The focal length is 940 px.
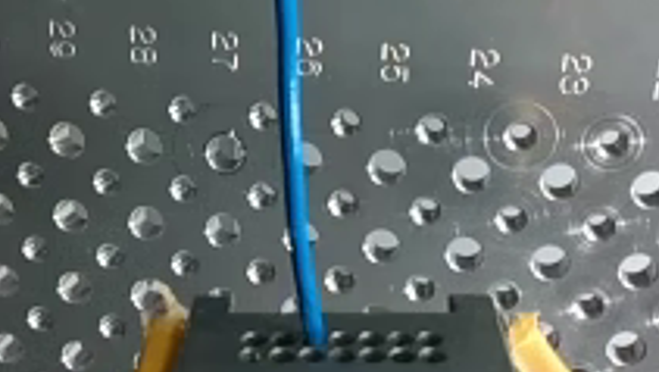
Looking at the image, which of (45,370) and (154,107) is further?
(45,370)

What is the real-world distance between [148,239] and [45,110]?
0.040 m

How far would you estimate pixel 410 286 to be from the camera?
0.765ft

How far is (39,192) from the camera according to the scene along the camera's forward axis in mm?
239

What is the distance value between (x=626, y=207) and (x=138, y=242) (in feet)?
0.391

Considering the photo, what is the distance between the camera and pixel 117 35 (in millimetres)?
224

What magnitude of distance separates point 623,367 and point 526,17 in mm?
88

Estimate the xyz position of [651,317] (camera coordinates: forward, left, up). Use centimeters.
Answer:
(22.3, -7.6, -3.1)

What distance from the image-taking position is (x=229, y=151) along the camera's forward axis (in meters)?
0.228

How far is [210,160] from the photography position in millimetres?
229

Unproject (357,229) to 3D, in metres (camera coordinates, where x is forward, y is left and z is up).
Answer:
(0.228, -0.007, -0.011)

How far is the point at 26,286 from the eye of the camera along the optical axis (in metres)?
0.248

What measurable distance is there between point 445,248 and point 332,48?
0.055 m

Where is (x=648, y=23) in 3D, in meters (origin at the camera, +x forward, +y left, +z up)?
(0.204, -0.068, 0.035)

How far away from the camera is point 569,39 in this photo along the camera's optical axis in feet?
0.680

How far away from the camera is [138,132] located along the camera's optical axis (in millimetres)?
230

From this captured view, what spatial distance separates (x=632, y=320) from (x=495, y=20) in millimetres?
79

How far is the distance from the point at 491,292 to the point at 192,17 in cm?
9.7

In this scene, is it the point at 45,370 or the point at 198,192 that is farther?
the point at 45,370

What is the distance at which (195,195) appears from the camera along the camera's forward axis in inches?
9.16
